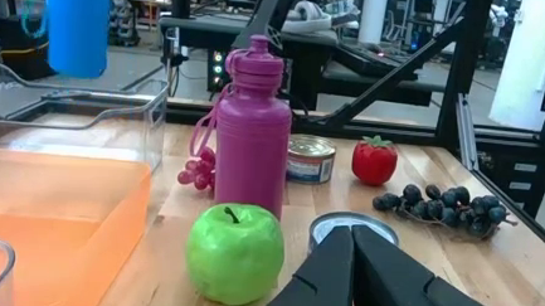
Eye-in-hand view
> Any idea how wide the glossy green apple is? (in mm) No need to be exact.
75
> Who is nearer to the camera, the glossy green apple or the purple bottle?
glossy green apple
